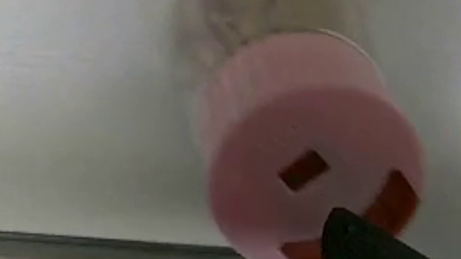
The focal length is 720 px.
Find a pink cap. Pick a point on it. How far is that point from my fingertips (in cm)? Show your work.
Where the fingertips would meet: at (111, 223), depth ≈ 14.9 cm
Pink cap: at (303, 132), depth ≈ 14.5 cm
Forward = object depth - fingertip depth = 14.5 - 14.9 = -0.4 cm
Right of the fingertips ≈ 3.9 cm
Down from the fingertips ≈ -1.9 cm
Straight-line distance = √(forward² + right² + down²) = √((-0.4)² + 3.9² + (-1.9)²) = 4.4 cm
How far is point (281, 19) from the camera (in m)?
0.232
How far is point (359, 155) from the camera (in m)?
0.147
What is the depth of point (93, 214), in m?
0.279
